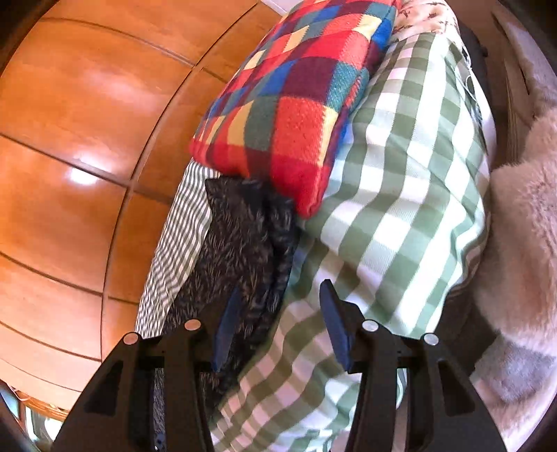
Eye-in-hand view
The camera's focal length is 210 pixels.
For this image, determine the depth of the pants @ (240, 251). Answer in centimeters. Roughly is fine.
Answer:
I'd estimate 20cm.
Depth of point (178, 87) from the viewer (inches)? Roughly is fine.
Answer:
18in or so.
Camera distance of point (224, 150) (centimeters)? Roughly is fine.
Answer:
Point (224, 150) sits about 20cm away.
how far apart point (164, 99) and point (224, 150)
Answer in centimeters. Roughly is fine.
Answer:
About 47cm apart.
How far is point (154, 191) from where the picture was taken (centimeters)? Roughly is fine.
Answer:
About 54cm from the camera.
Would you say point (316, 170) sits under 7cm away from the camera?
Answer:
no
